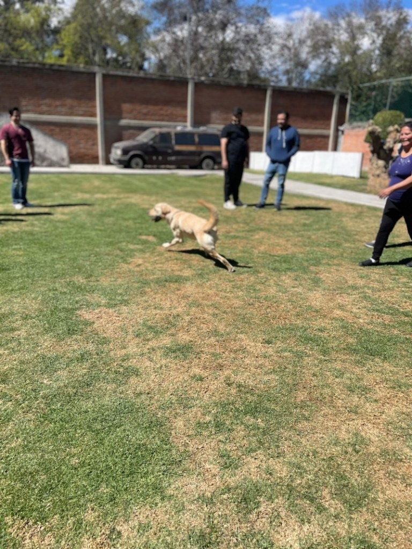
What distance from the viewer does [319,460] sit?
1.88m

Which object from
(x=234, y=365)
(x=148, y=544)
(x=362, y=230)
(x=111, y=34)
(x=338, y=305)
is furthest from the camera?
(x=111, y=34)

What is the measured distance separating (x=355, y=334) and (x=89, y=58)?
163 feet

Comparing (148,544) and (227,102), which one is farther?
(227,102)

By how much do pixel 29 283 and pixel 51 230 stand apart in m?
2.47

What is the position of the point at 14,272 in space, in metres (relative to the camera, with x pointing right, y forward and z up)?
(-2.10, 4.26, 0.03)

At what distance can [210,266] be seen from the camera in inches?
189

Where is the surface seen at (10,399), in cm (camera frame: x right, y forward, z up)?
(-112, 224, -72)

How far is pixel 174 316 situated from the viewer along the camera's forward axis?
11.0 feet

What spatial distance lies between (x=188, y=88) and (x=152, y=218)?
21.4 m

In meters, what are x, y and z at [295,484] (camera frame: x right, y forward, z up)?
(0.40, 1.75, -0.94)

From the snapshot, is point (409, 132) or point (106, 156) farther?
point (106, 156)

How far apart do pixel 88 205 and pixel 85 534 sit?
25.6 ft

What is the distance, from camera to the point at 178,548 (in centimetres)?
147

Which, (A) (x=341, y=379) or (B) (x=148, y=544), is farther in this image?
(A) (x=341, y=379)

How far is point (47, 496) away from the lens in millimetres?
1649

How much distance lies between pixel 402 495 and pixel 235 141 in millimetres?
7388

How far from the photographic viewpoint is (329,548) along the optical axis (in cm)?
148

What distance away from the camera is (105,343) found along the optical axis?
2.90m

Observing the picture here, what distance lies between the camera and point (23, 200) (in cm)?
795

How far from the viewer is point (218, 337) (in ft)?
9.97

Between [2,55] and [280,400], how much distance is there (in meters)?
49.1

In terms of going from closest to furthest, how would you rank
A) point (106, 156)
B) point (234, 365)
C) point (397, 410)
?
point (397, 410) < point (234, 365) < point (106, 156)
